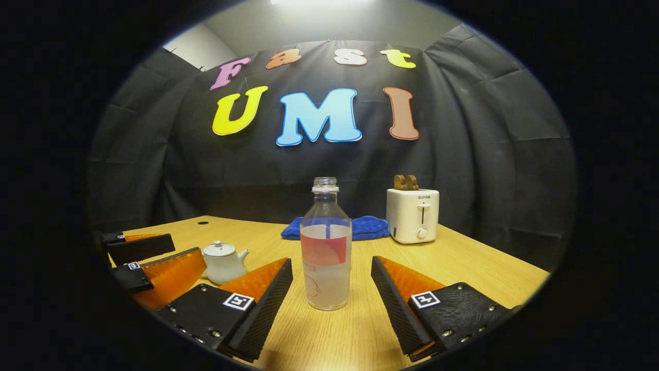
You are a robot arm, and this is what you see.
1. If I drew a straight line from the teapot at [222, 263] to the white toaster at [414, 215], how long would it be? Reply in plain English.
Between the teapot at [222, 263] and the white toaster at [414, 215], the distance is 424 mm.
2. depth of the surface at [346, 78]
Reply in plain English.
The camera sees the surface at [346, 78] at a depth of 618 mm.
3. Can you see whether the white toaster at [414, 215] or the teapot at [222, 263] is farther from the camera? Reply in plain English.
Looking at the white toaster at [414, 215] and the teapot at [222, 263], the one further back is the white toaster.
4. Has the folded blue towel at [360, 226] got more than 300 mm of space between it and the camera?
yes
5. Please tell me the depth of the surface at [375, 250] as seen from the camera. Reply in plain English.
Looking through the camera, the surface at [375, 250] is about 373 mm away.
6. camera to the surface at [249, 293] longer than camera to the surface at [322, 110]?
no
